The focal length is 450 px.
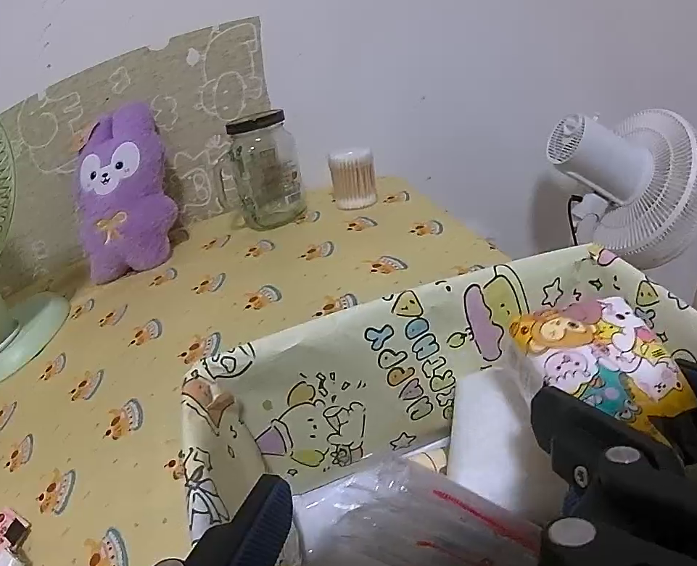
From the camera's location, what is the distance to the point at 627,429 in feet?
0.26

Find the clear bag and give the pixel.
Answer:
(448, 527)

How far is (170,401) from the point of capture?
0.993ft

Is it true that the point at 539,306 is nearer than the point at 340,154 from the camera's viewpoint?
Yes

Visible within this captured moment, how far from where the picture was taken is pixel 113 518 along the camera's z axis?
21.8cm

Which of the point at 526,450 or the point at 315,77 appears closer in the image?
the point at 526,450

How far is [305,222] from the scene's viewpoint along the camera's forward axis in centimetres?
55.5

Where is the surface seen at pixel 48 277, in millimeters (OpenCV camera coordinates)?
(-472, -32, 586)

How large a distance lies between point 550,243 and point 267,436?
0.81 metres

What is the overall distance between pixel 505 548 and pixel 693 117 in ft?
3.67

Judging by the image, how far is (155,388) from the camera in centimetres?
32.1

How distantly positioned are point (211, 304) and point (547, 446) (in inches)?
14.16

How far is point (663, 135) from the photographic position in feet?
1.83

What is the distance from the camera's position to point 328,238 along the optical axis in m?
0.49

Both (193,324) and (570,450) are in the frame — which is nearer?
(570,450)

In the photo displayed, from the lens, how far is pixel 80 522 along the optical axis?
0.22 m

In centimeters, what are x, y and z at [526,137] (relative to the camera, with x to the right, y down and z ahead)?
(30.1, -27.1, 72.3)

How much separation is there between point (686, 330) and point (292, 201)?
0.47 meters
